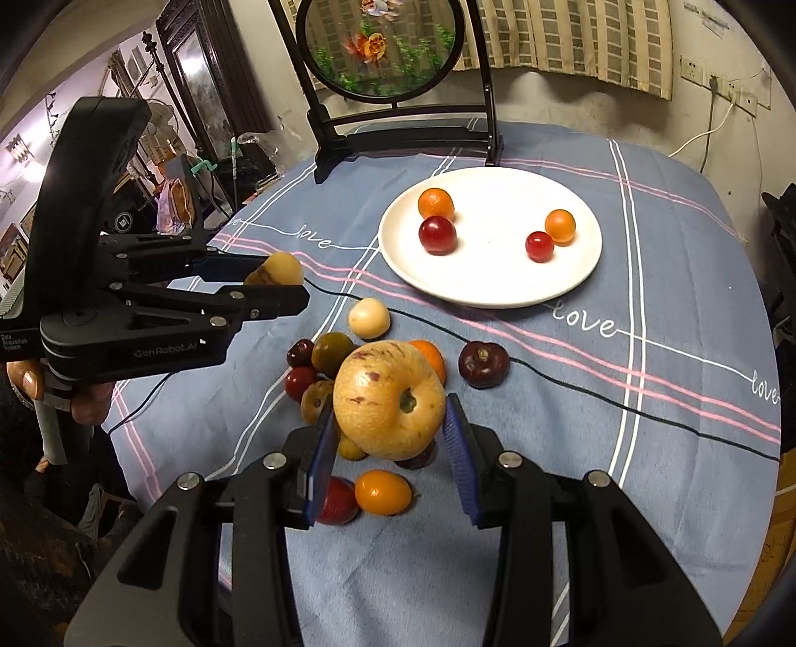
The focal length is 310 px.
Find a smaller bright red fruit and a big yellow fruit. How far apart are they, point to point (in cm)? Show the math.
Smaller bright red fruit: pixel (540, 246), depth ~ 28.0 cm
Big yellow fruit: pixel (388, 396), depth ~ 9.7 cm
Difference in the image plane ~ 18.3 cm
Depth difference = 28.0 - 9.7 = 18.3 cm
Total distance = sqrt(difference in the image plane**2 + depth difference**2) = sqrt(18.3**2 + 18.3**2) = 25.9 cm
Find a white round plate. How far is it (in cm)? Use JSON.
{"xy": [501, 205], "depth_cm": 36.1}
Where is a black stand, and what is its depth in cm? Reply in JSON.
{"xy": [336, 147], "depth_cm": 55.8}
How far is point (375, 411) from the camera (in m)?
0.09
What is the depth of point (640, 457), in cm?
16.1
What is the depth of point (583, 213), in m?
0.29
